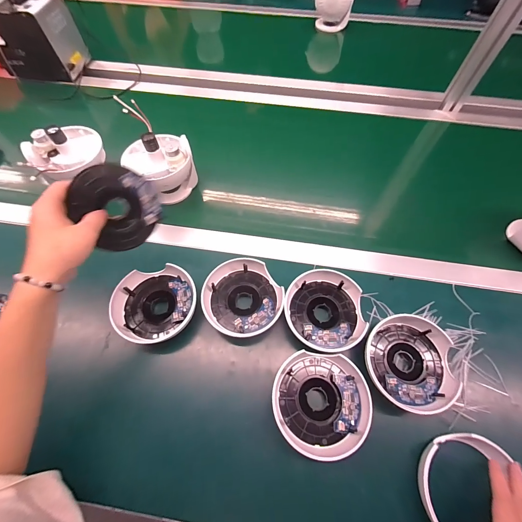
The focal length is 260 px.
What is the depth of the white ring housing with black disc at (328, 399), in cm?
33.2
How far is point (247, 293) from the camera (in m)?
0.37
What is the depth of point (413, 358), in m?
0.34
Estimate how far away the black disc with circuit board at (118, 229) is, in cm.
32.1
